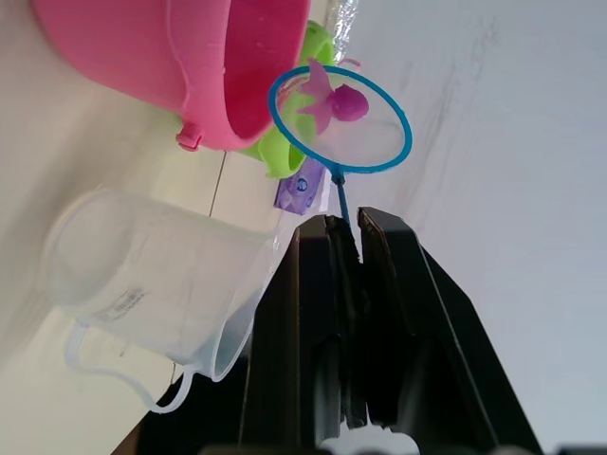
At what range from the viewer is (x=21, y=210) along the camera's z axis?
0.161m

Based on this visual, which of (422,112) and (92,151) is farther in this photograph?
(422,112)

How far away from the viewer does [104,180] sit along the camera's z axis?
0.201 m

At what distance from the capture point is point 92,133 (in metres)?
0.180

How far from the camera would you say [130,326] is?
0.200 metres

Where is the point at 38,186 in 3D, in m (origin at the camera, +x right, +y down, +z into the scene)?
(-0.119, -0.017, 0.164)

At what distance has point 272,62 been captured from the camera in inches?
8.19

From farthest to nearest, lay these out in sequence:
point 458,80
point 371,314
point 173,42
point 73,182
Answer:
1. point 458,80
2. point 73,182
3. point 173,42
4. point 371,314

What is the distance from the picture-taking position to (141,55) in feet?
0.434

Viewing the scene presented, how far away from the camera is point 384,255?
0.069m

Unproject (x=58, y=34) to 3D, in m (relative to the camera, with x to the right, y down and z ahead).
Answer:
(-0.094, -0.073, 0.140)

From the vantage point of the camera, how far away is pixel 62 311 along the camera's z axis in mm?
202

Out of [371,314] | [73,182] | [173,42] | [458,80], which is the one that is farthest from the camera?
[458,80]

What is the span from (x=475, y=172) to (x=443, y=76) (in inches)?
7.49

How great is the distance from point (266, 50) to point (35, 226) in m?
0.148

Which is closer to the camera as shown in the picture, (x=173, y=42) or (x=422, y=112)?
(x=173, y=42)

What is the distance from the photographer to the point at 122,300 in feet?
0.649

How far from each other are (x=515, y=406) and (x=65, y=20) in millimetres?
174

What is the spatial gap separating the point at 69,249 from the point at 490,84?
722 mm

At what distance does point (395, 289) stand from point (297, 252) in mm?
21

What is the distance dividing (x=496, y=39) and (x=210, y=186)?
2.003ft

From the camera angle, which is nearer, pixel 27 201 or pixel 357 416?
pixel 357 416

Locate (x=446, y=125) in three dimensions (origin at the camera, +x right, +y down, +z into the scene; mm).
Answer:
(272, -190, 705)
